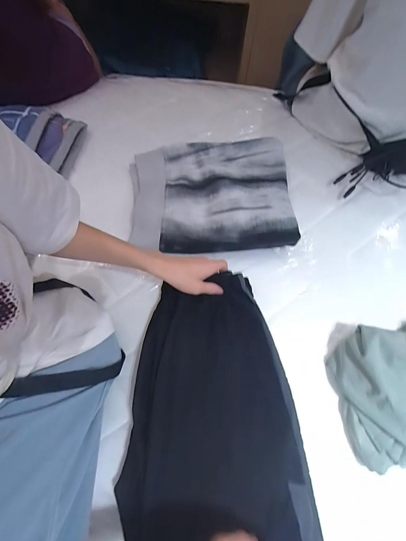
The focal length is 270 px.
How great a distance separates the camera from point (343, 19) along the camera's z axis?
0.579 meters

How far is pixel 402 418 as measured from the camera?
40.5cm

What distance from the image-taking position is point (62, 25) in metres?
0.690

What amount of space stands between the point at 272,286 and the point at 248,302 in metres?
0.103

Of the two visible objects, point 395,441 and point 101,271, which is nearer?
point 395,441

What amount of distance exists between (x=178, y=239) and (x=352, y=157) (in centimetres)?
48.8

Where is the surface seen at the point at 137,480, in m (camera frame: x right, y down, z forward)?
(-0.097, 0.311, 0.403)

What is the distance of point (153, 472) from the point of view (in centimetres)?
40.3

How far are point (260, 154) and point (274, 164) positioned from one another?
39mm

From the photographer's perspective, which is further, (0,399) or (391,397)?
(391,397)

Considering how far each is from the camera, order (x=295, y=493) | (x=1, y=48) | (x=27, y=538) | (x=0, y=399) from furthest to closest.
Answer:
1. (x=1, y=48)
2. (x=295, y=493)
3. (x=0, y=399)
4. (x=27, y=538)

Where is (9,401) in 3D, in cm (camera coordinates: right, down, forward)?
(-24.5, 16.5, 34.6)

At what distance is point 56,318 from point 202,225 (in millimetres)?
314

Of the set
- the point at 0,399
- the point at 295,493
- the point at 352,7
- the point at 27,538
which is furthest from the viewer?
the point at 352,7

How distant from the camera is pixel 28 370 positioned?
0.369 metres

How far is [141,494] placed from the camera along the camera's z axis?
39.5 cm

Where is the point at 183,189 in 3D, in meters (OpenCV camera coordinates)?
(-0.044, -0.179, 0.603)

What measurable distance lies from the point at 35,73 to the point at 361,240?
0.926 metres

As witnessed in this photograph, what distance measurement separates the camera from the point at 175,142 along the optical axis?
2.127 feet

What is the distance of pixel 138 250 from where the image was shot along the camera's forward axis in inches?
17.21

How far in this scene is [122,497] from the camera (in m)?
0.400

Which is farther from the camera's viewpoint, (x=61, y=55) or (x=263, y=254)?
(x=61, y=55)

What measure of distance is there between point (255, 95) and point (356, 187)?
15.21 inches
